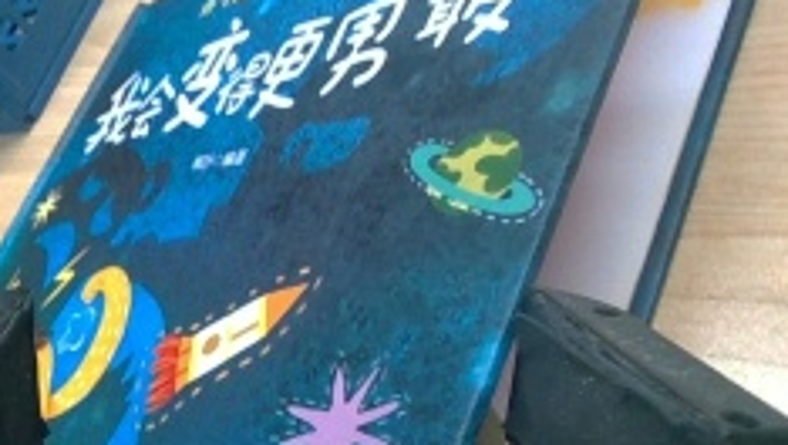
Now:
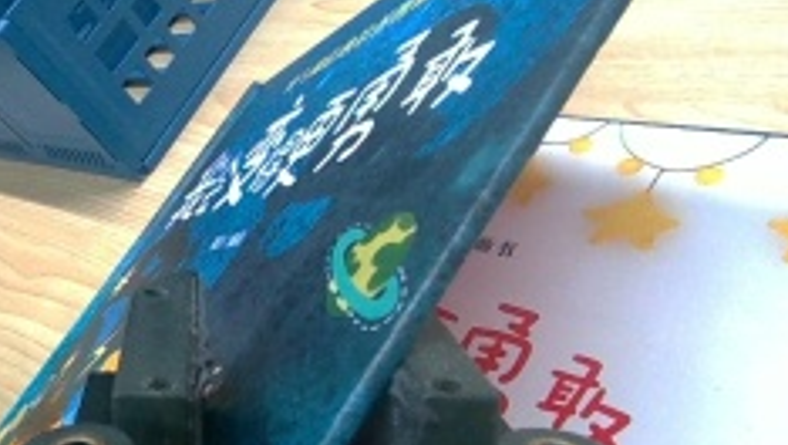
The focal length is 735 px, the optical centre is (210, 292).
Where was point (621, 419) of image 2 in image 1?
hidden
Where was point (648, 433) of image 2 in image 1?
hidden
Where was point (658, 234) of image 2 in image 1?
hidden
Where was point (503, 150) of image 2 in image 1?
moved
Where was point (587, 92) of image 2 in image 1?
out of view
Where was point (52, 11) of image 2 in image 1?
out of view
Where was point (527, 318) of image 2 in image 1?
hidden
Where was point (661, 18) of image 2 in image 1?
out of view
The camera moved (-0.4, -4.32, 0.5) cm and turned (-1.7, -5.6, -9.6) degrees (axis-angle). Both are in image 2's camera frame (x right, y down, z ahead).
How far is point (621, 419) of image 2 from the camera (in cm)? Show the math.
Same point in image 1: hidden, so can't triangulate
Depth ≈ 15.6 cm
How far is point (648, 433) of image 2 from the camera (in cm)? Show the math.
Same point in image 1: hidden, so can't triangulate
Depth ≈ 15.1 cm
